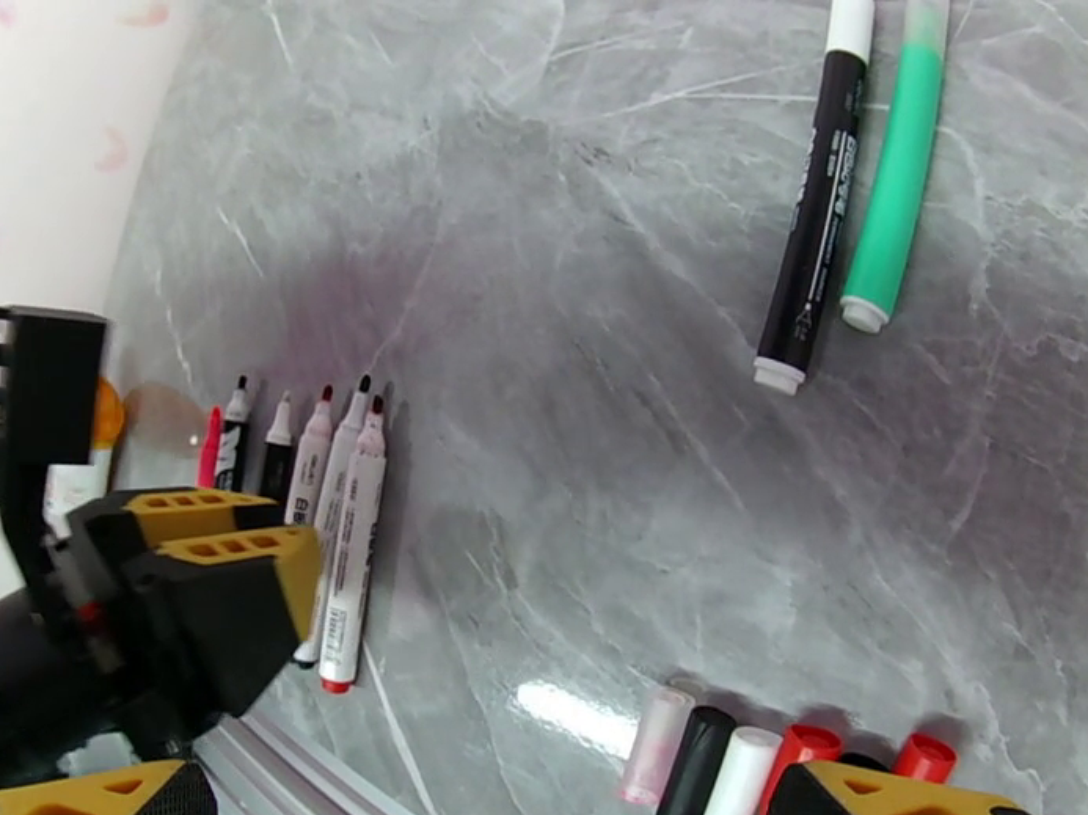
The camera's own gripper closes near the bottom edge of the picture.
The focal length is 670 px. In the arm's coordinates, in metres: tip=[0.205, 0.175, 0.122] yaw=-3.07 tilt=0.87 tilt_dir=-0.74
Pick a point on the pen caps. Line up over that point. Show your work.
Pen caps: pixel (729, 771)
Where the gripper would land: (751, 680)
Error right in the image: about -0.001 m
Error up in the image: about -0.025 m
Image right, in the arm's axes = (cos(yaw), sin(yaw)) = (cos(-3.07), sin(-3.07)) = (-0.997, -0.072)
Image up, in the arm's axes = (-sin(yaw), cos(yaw)) = (0.072, -0.997)
Move = error right * image right + error up * image up = -0.001 * (-0.997, -0.072) + (-0.025) * (0.072, -0.997) = (-0.001, 0.025) m
Target = tip + move = (0.205, 0.175) + (-0.001, 0.025) = (0.204, 0.200) m
Distance to move = sqrt((-0.001)^2 + 0.025^2) = 0.025 m
Lined up to begin with (within 0.02 m)? 0.025 >= 0.02, so no
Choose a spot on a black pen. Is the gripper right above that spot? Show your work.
Black pen: pixel (817, 204)
Where the gripper would land: (751, 680)
Error right in the image: about 0.037 m
Error up in the image: about 0.132 m
Image right, in the arm's axes = (cos(yaw), sin(yaw)) = (cos(-3.07), sin(-3.07)) = (-0.997, -0.072)
Image up, in the arm's axes = (-sin(yaw), cos(yaw)) = (0.072, -0.997)
Move = error right * image right + error up * image up = 0.037 * (-0.997, -0.072) + 0.132 * (0.072, -0.997) = (-0.027, -0.134) m
Target = tip + move = (0.205, 0.175) + (-0.027, -0.134) = (0.178, 0.041) m
Distance to move = sqrt((-0.027)^2 + (-0.134)^2) = 0.137 m
Lined up (within 0.02 m)? 0.137 >= 0.02, so no
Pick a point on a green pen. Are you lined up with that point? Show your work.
Green pen: pixel (895, 157)
Where the gripper would land: (751, 680)
Error right in the image: about 0.064 m
Error up in the image: about 0.144 m
Image right, in the arm's axes = (cos(yaw), sin(yaw)) = (cos(-3.07), sin(-3.07)) = (-0.997, -0.072)
Image up, in the arm's axes = (-sin(yaw), cos(yaw)) = (0.072, -0.997)
Move = error right * image right + error up * image up = 0.064 * (-0.997, -0.072) + 0.144 * (0.072, -0.997) = (-0.053, -0.148) m
Target = tip + move = (0.205, 0.175) + (-0.053, -0.148) = (0.152, 0.027) m
Distance to move = sqrt((-0.053)^2 + (-0.148)^2) = 0.157 m
Lined up (within 0.02 m)? 0.157 >= 0.02, so no
